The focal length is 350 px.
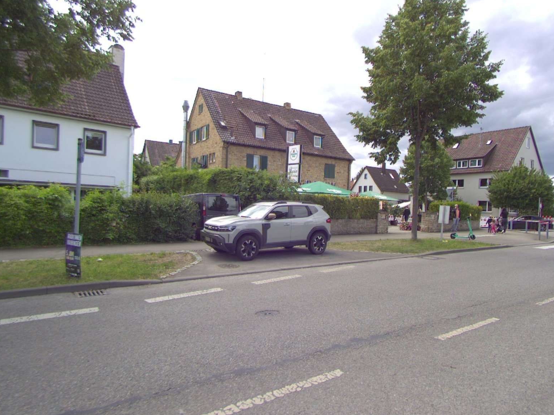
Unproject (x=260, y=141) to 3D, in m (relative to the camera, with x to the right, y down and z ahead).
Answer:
(-1.53, -5.61, 31.49)

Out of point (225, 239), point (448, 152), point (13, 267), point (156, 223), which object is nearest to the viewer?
point (13, 267)

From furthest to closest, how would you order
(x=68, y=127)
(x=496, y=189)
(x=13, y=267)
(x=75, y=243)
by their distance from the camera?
1. (x=496, y=189)
2. (x=68, y=127)
3. (x=13, y=267)
4. (x=75, y=243)

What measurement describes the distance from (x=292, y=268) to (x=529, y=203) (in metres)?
43.1

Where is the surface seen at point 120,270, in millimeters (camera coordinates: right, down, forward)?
(-3284, 1274, 7385)

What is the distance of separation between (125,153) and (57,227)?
12.0 meters

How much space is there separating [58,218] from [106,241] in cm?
160

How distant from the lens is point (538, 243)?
16494 millimetres

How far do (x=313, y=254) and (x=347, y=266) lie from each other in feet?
6.04

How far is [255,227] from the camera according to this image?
33.0 ft

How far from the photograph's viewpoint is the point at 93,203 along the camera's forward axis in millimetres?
11904

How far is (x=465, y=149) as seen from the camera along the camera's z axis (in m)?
51.7

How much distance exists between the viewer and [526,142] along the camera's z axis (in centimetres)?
4908

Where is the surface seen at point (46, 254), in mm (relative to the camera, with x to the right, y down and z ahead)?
(-6080, 1186, 9260)

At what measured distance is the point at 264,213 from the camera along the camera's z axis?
10.4 meters

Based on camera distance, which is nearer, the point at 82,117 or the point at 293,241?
the point at 293,241

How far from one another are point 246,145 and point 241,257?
22233 mm

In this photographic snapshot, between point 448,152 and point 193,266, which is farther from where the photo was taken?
point 448,152

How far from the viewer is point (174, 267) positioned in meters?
8.06

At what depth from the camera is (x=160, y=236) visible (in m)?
13.1

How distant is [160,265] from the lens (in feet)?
28.3

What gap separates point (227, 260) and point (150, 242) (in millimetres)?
4059
